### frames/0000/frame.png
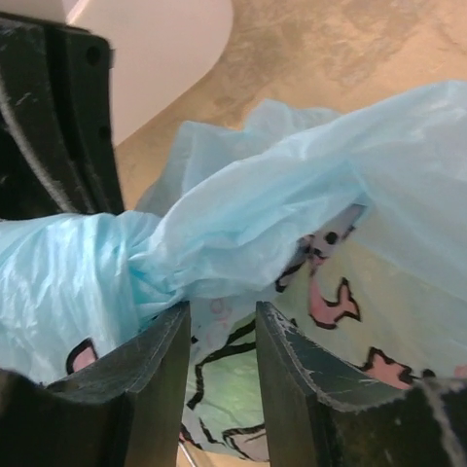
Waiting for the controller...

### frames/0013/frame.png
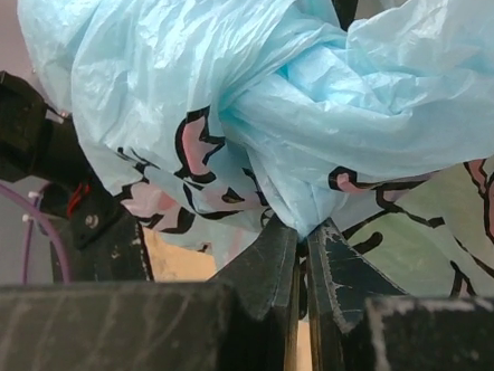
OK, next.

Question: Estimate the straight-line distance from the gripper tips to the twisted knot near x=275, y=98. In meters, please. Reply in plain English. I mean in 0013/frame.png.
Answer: Distance from the fingertips to the twisted knot near x=275, y=98: 0.05 m.

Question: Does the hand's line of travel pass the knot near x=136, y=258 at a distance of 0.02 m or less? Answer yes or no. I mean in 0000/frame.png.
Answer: No

